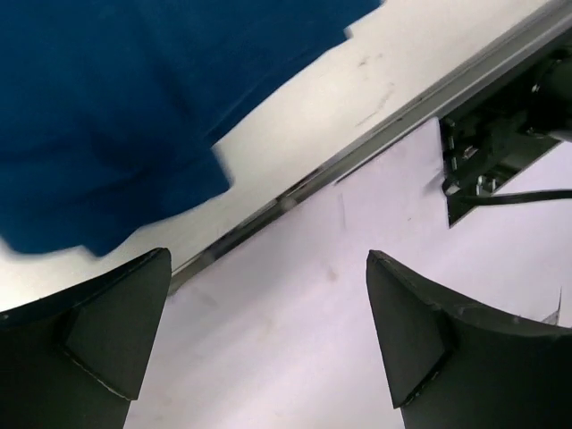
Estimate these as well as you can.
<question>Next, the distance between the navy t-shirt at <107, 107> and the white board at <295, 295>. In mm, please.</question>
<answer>185</answer>
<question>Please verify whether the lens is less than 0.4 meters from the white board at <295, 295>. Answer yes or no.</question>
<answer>yes</answer>
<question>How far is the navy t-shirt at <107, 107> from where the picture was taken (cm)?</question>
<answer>15.9</answer>
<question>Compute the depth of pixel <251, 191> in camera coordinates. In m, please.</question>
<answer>0.218</answer>
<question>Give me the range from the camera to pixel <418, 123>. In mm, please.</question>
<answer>248</answer>
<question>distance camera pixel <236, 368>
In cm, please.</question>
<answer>28.8</answer>
